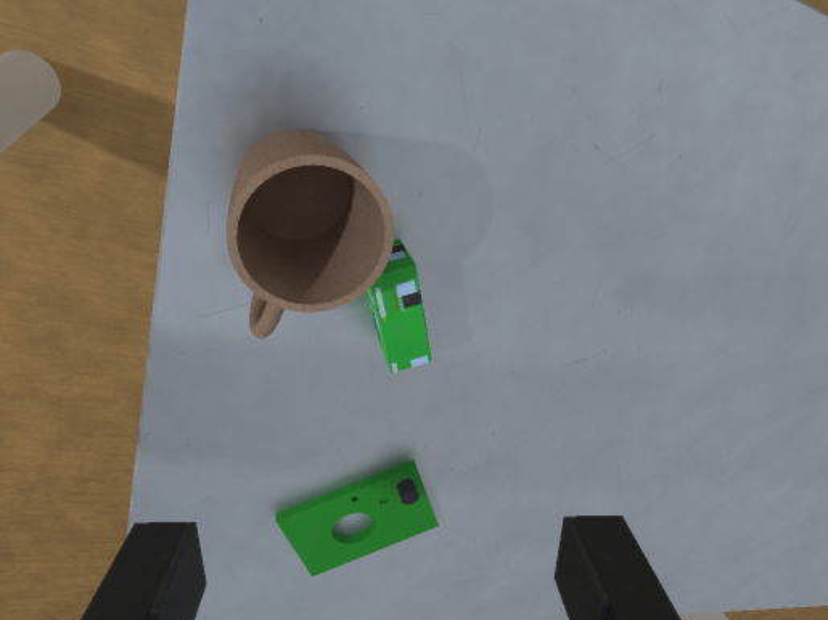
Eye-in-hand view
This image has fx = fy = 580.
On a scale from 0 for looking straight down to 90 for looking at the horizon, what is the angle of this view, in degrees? 34
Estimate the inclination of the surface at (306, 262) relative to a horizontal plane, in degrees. 85
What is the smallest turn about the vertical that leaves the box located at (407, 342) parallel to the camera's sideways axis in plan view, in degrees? 81
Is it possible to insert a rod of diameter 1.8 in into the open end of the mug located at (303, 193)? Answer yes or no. Yes.
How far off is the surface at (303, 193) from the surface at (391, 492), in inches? 10.5
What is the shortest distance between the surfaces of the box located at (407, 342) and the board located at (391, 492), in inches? 5.0
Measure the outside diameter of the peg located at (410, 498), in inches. 0.6
